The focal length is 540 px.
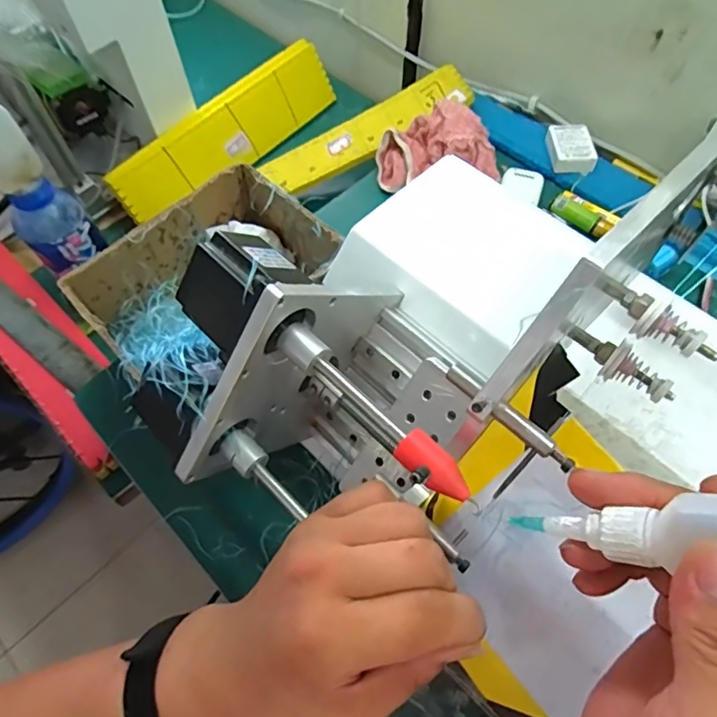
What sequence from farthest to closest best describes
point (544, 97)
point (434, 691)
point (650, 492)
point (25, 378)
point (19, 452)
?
1. point (19, 452)
2. point (544, 97)
3. point (25, 378)
4. point (434, 691)
5. point (650, 492)

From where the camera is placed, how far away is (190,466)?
12.64 inches

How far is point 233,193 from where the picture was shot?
518mm

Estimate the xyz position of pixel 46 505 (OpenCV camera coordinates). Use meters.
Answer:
(-0.673, 0.317, 1.143)

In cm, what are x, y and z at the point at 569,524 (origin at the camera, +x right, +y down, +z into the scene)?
(8.7, 6.8, 22.3)

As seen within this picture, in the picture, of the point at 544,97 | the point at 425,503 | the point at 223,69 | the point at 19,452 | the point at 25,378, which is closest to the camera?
the point at 425,503

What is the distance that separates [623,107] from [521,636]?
0.532m

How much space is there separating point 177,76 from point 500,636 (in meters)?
0.696

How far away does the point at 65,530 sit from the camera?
1.152 meters

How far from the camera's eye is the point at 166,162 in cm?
68.3

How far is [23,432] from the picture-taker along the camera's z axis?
1115 millimetres

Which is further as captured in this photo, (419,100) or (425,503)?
(419,100)

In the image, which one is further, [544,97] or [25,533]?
[25,533]

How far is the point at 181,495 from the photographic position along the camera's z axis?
1.451 ft

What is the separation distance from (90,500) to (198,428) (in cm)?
102.1

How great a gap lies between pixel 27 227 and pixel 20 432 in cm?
73.2

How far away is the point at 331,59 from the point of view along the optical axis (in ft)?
2.880

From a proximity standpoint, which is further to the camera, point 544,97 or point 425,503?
point 544,97

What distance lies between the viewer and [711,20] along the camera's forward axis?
48.8 cm

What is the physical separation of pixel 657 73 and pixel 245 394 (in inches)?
20.26

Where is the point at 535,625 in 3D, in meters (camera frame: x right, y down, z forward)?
(0.100, 0.151, 0.304)

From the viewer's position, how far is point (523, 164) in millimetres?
622

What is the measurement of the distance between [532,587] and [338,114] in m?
0.738
